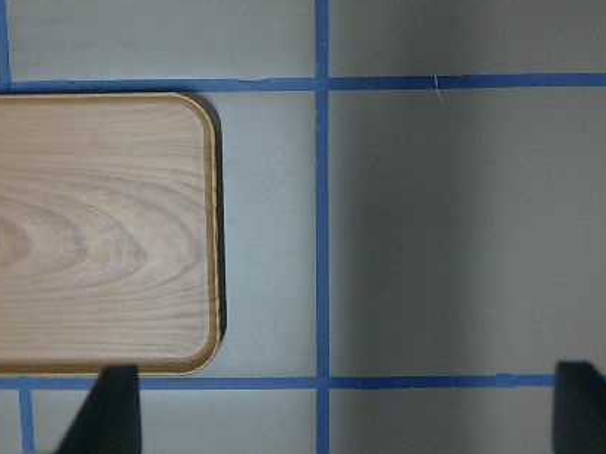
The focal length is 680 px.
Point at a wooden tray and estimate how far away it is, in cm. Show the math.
Position in the image: (10, 235)
Edge pixels: (17, 97), (21, 372)
Span in pixels = sqrt((21 - 17)**2 + (372 - 97)**2) = 275 px
Actual span ~ 22.3 cm
Depth = focal length * actual span / span in pixels = 680 * 22.3 / 275 = 55.1 cm
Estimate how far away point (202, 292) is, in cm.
53.8
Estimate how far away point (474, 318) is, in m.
0.54
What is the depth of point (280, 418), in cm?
55.2
